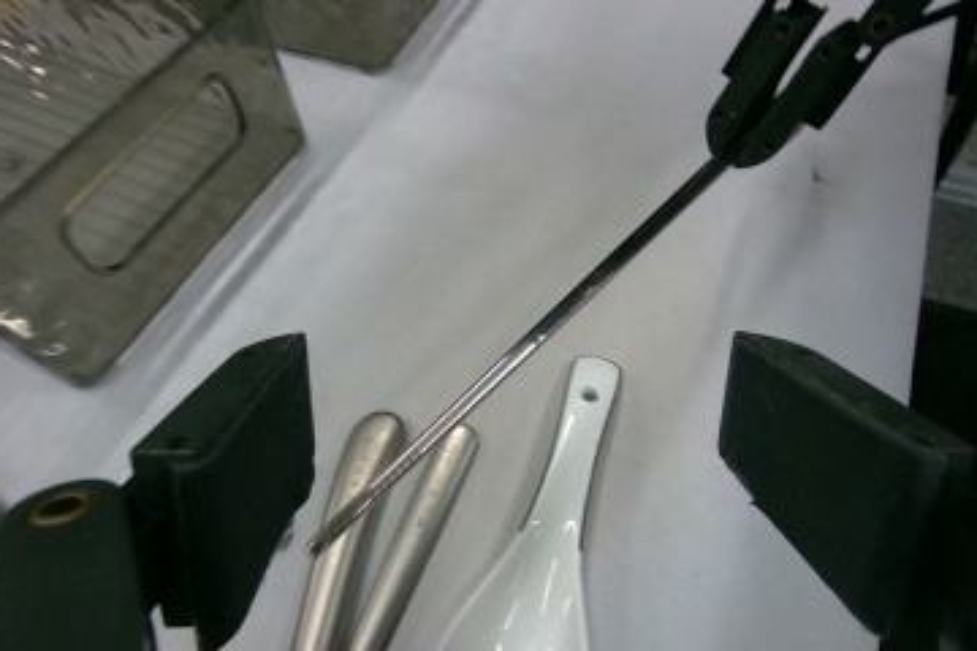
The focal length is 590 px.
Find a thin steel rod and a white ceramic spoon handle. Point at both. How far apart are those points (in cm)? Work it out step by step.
Thin steel rod: pixel (373, 495), depth: about 19.5 cm
White ceramic spoon handle: pixel (592, 383), depth: about 20.9 cm
Gap in the image plane: about 8.3 cm
Depth gap = 20.9 - 19.5 = 1.4 cm
Total distance = sqrt(gap in the image plane^2 + depth gap^2) = sqrt(8.3^2 + 1.4^2) = 8.4 cm
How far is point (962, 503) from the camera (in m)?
0.064
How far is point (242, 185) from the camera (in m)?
0.252
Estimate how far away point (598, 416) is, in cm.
20.2
